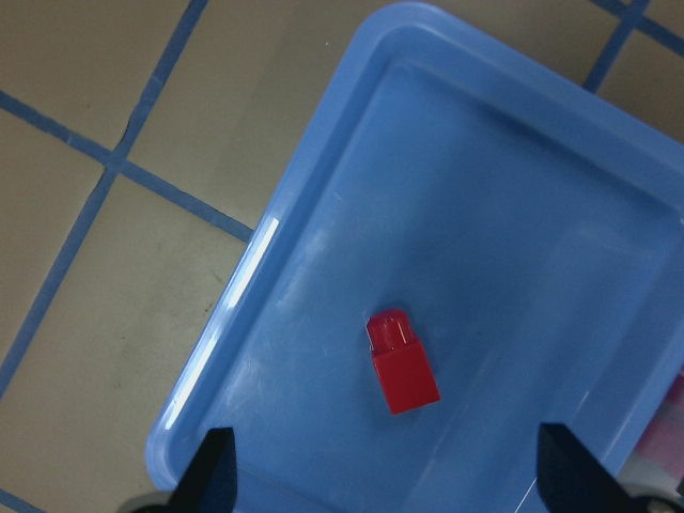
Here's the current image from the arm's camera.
How far away from the viewer does the spot at pixel column 255, row 223 sit? 31.5 cm
Give an estimate of the distance between the spot at pixel column 89, row 159 and the spot at pixel column 298, row 111. 13.4 cm
How far is the spot at pixel column 111, row 126 from me, looking through this camera? 30.8 cm
Estimate how far from the lens the spot at pixel column 45, row 216 is. 31.3 cm
how far the spot at pixel column 138, row 34 from the spot at pixel column 45, row 216 12.7 cm
